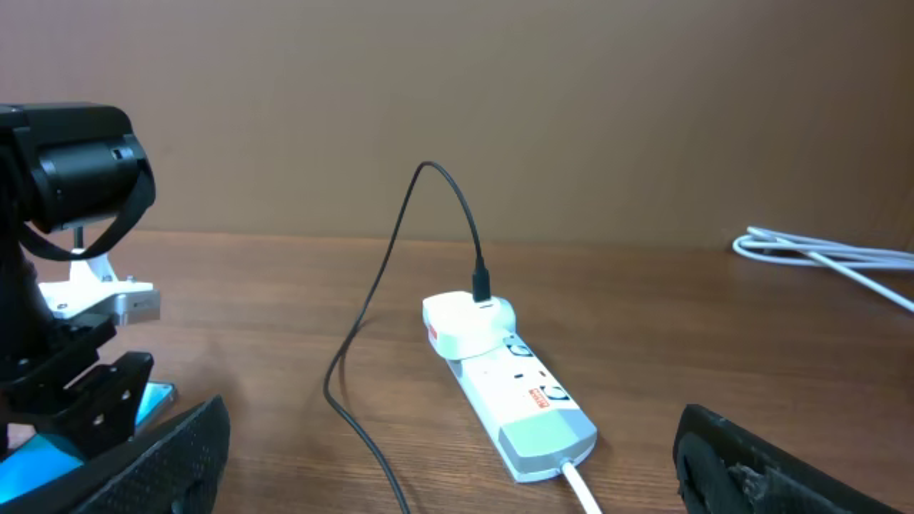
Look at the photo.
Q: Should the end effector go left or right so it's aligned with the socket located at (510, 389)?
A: right
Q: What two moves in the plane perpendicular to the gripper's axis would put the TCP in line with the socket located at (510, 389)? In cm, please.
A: right 4.1 cm, then down 15.8 cm
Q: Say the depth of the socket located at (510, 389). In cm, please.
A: 33.8 cm
